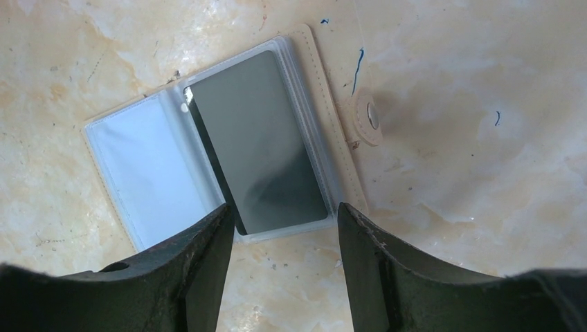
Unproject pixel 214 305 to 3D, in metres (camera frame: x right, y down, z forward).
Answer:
(-0.029, 0.051, 0.110)

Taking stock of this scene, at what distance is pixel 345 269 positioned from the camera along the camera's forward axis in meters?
0.13

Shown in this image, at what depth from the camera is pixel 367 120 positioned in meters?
0.15

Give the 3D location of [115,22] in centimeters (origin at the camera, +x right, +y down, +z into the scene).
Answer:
(-10.1, -8.3, 16.9)

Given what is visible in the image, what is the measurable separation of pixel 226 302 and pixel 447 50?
0.20 metres

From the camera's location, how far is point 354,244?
113mm

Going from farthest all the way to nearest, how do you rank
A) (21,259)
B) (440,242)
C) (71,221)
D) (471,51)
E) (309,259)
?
1. (21,259)
2. (71,221)
3. (309,259)
4. (440,242)
5. (471,51)

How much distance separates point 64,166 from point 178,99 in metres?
0.11

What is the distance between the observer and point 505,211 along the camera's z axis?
0.468 feet

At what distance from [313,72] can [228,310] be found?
16.2 centimetres

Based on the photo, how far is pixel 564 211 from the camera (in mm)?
136

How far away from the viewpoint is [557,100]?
127 mm

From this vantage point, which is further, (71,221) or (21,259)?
(21,259)

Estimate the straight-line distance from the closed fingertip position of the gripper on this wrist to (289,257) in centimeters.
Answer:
4.5

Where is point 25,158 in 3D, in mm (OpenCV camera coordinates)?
(-194, -7, 214)

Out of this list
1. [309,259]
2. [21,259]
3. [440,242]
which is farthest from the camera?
[21,259]

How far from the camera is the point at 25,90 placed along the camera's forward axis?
0.20 metres

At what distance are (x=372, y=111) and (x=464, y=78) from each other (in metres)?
0.04

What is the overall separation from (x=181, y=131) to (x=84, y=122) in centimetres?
7.8

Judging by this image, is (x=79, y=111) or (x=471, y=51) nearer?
(x=471, y=51)

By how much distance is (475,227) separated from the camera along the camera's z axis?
0.15m

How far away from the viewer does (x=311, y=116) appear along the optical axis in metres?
0.14

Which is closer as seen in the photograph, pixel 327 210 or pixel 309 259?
pixel 327 210

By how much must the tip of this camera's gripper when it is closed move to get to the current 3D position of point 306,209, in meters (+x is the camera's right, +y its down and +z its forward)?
(0.011, 0.001, 0.003)

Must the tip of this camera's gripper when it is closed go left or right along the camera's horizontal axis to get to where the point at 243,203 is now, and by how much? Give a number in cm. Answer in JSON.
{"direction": "left", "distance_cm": 2.3}

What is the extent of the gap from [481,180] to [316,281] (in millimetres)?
104

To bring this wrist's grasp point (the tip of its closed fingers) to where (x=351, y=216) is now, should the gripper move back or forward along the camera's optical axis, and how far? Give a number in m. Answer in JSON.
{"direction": "back", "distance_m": 0.028}
